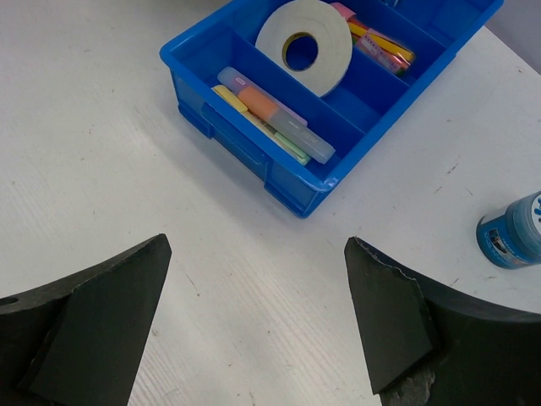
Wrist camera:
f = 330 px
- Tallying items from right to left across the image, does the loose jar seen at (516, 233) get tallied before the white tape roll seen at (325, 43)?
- Yes
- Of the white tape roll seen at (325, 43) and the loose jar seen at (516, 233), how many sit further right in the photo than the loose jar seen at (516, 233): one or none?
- None
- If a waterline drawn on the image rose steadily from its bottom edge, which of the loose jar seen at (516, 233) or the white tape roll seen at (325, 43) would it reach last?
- The white tape roll
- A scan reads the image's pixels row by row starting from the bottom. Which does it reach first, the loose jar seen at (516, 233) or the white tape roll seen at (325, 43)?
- The loose jar
